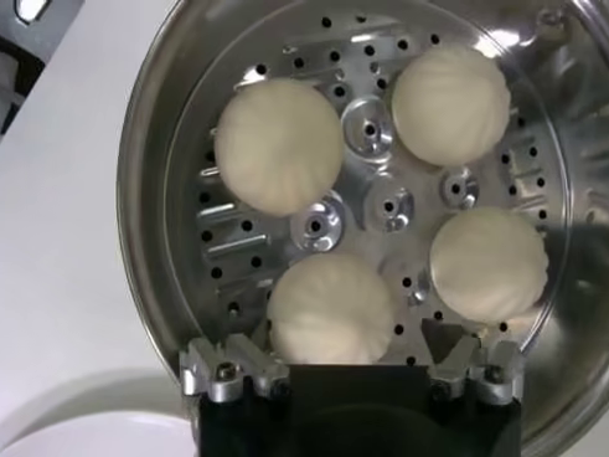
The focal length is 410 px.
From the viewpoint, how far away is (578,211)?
10.74 inches

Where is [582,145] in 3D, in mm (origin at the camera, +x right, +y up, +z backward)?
(189, 56, -265)

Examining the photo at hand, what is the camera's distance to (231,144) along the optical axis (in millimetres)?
210

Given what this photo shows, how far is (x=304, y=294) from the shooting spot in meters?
0.234

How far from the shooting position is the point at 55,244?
1.224 ft

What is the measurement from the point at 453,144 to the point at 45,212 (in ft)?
1.144

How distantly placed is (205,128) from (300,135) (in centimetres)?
6.8

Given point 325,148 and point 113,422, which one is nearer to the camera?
point 325,148

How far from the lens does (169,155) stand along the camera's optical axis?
0.745 feet

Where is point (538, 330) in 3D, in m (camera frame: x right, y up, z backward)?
(0.162, -0.070, -0.269)

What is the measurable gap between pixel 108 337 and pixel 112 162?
16.0 centimetres

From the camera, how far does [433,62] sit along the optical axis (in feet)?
0.783

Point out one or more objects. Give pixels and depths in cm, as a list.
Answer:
- others (279,147): 20.8 cm
- steamer (138,211): 17.9 cm

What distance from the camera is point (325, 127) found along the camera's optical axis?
218 mm

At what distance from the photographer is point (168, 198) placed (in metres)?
0.230

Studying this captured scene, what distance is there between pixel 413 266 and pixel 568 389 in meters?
0.110

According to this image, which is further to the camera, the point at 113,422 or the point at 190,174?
the point at 113,422

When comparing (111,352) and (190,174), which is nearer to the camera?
(190,174)
